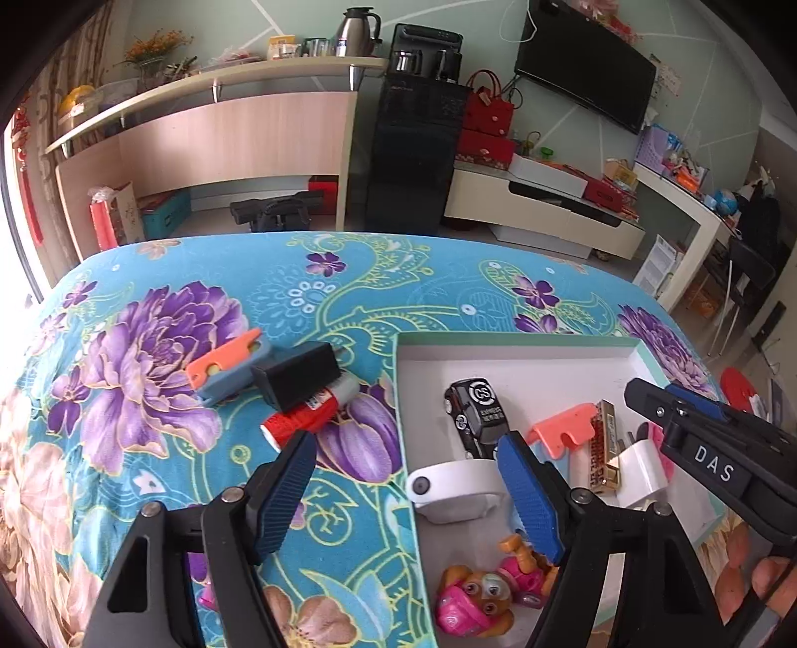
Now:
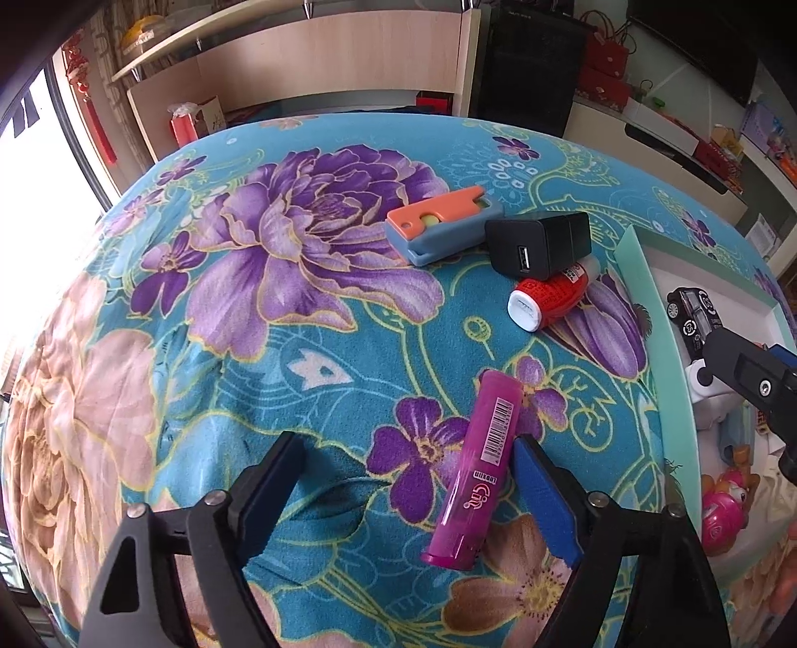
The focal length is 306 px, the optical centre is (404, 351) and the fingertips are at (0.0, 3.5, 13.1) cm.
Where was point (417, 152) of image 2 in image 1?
[237, 285]
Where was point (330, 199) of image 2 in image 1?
[165, 345]
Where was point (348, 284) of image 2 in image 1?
[166, 422]
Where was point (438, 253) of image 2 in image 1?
[218, 396]
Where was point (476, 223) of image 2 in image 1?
[244, 368]
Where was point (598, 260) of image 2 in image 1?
[356, 378]
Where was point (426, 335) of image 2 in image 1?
[206, 460]
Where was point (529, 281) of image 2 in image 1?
[274, 415]
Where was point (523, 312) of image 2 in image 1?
[270, 440]
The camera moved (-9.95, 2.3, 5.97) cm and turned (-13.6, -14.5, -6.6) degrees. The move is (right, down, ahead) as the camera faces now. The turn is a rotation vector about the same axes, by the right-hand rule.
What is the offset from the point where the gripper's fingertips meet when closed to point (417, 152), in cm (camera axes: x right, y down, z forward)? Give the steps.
Same point in image 1: (237, 285)
Lens distortion: too large to triangulate
Depth ≈ 22.3 cm
Right of the camera ≈ 1.1 cm
Down from the camera ≈ -17.2 cm
From the fingertips = (right, down, depth) − fingertips = (1.1, -17.2, 22.3) − (0.0, 3.5, 13.1) = (1.1, -20.7, 9.2) cm
If I closed now, would that point be between the fingertips? no
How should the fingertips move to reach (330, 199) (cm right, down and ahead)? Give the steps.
Same point in image 1: (165, 345)
Lens distortion: too large to triangulate
Depth ≈ 19.1 cm
Right of the camera ≈ -5.2 cm
Down from the camera ≈ -10.6 cm
From the fingertips = (right, down, depth) − fingertips = (-5.2, -10.6, 19.1) − (0.0, 3.5, 13.1) = (-5.2, -14.1, 6.0) cm
If I closed now, would that point be between the fingertips? no
